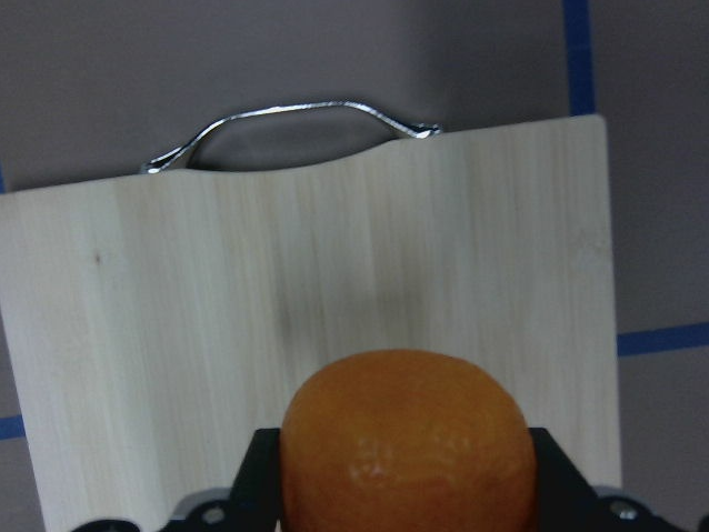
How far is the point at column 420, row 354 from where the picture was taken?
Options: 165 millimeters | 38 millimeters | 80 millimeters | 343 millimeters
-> 165 millimeters
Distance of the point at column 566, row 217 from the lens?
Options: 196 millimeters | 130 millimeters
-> 196 millimeters
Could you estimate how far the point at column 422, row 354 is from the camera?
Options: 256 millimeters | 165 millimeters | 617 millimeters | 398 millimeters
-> 165 millimeters
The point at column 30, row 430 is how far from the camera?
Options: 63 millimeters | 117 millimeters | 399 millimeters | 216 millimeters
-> 216 millimeters
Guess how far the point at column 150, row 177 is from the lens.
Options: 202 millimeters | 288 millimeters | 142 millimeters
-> 202 millimeters
